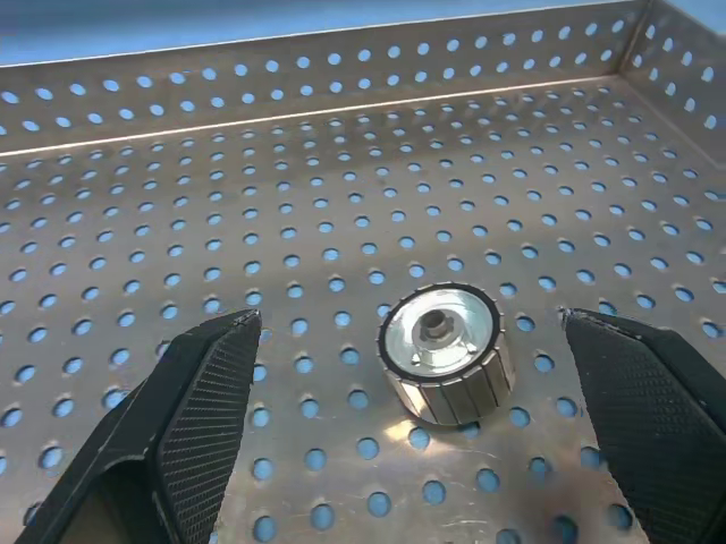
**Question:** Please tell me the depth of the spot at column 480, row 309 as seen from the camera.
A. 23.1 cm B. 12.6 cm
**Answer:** B

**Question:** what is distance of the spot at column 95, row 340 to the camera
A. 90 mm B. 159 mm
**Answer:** B

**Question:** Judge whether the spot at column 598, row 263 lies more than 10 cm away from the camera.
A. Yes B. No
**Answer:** A

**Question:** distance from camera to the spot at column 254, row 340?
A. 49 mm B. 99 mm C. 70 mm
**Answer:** B

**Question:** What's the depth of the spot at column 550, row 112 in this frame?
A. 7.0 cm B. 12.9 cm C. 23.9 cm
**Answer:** C

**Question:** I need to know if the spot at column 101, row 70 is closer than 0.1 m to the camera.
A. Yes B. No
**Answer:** B

